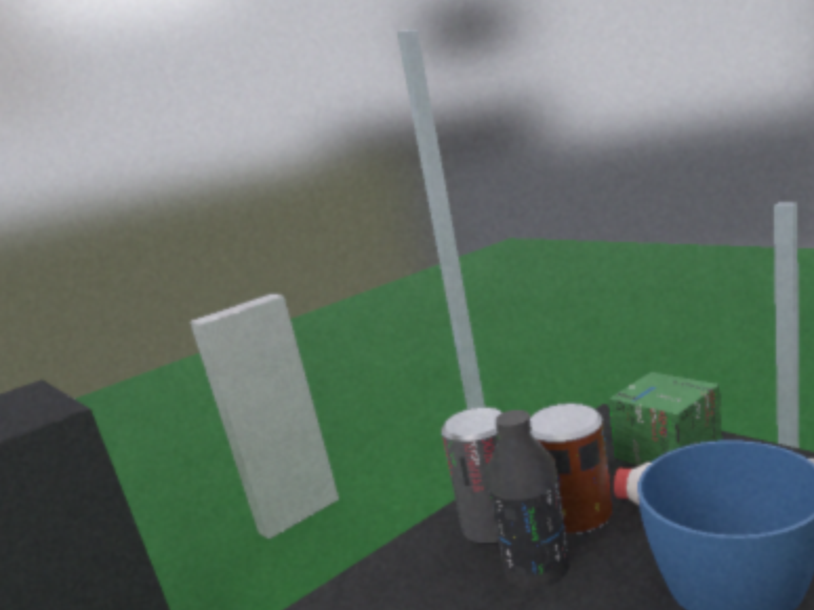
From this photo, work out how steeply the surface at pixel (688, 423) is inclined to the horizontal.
approx. 90°
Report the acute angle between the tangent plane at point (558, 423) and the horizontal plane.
approx. 1°
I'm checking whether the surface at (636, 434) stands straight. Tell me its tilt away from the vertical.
approx. 0°
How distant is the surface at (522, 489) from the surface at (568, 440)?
approx. 0.084 m
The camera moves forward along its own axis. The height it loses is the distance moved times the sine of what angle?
approx. 15°
